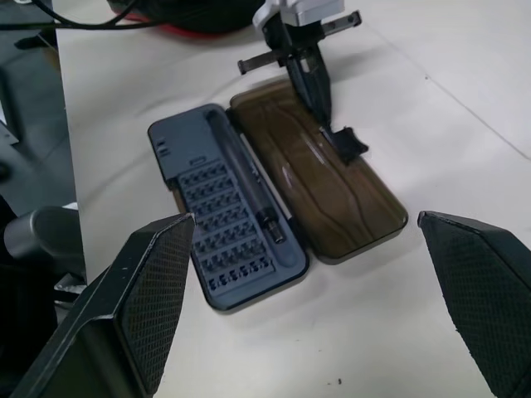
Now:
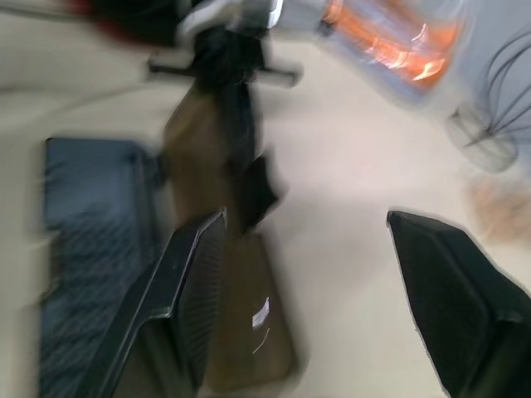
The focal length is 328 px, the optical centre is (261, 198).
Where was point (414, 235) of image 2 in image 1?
on the gripper
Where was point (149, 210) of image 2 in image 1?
[235, 149]
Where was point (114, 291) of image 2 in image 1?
[223, 208]
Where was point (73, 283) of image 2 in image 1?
[193, 208]
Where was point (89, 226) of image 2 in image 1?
[194, 170]
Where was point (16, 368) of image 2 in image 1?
hidden
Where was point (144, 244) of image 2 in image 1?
[237, 173]
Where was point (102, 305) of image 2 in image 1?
[217, 218]
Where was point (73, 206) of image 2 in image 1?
[180, 160]
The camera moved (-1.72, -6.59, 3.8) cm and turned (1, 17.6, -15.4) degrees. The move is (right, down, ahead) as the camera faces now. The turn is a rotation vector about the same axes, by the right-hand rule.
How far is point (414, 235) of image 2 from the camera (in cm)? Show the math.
In image 1: it moves with the camera, so can't triangulate
Depth by eye ≈ 8.4 cm
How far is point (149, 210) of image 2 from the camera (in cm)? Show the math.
In image 1: (235, 149)
Lens distortion: small
Without the rotation = (235, 149) rotated by (-1, -17.6, 15.4) degrees = (144, 132)
Disparity in y = 132 - 210 = -78 px
Pixels from centre = 132 - 198 = -66 px
Depth = (focal length · move down - pixels from centre · move ahead) / disparity = (328 · (-6.59) - (-66) · 3.8) / (-78) = (-2161.52 - (-250.8)) / (-78) = -1910.72 / (-78) = 24.5 cm
